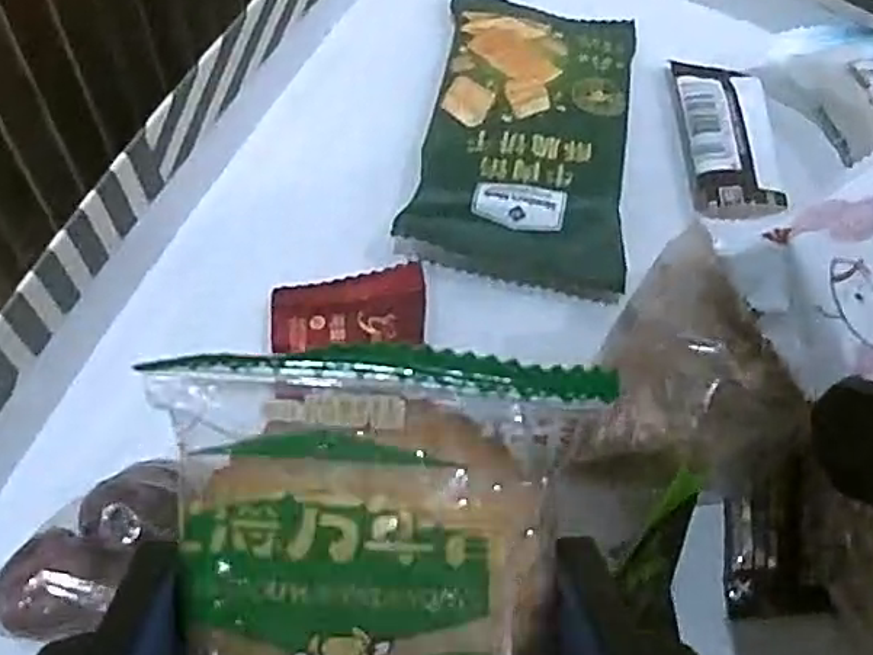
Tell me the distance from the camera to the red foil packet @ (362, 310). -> The camera is 19.5 centimetres from the red foil packet @ (362, 310).
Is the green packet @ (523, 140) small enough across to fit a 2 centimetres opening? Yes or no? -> no
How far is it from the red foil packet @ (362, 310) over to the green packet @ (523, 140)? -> approx 5.8 centimetres
